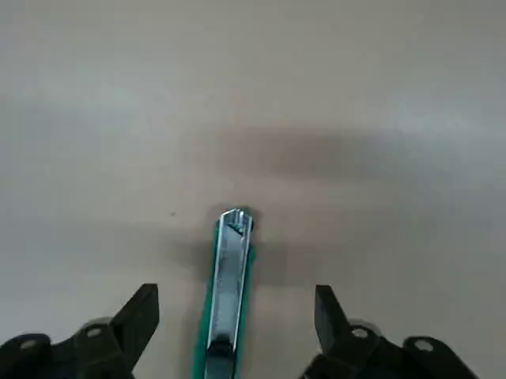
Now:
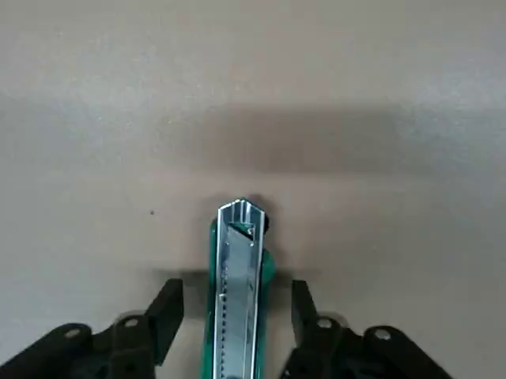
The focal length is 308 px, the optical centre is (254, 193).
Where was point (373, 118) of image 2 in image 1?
[328, 159]
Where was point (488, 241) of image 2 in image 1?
[403, 246]
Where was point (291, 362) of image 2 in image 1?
on the gripper
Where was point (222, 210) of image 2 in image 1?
[223, 215]
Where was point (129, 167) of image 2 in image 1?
[158, 183]
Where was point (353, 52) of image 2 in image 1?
[316, 115]
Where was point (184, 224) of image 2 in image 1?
[194, 225]
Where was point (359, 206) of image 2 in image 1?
[317, 218]
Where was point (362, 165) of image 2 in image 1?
[320, 190]
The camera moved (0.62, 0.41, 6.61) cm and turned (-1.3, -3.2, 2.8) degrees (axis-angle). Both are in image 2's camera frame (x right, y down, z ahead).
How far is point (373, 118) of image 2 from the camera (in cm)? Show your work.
Same point in image 1: (328, 159)
Lens distortion: small
Without the rotation = (328, 159) rotated by (1.3, 3.2, -2.8) degrees = (345, 147)
Parallax in y = 147 - 118 = 29 px
Pixels from centre = 147 - 193 = -46 px
Depth = (focal length * move down - pixels from centre * move ahead) / parallax = (308 * 0.41 - (-46) * 6.61) / 29 = (126.28 - (-304.06)) / 29 = 430.34 / 29 = 14.8 cm
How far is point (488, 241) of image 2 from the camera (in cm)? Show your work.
Same point in image 1: (403, 246)
Lens distortion: small
Without the rotation = (403, 246) rotated by (1.3, 3.2, -2.8) degrees = (427, 232)
Parallax in x = 427 - 488 = -61 px
Pixels from centre = 427 - 254 = 173 px
Depth = (focal length * move right - pixels from centre * move ahead) / parallax = (308 * 0.62 - 173 * 6.61) / (-61) = (190.96 - 1143.53) / (-61) = -952.57 / (-61) = 15.6 cm
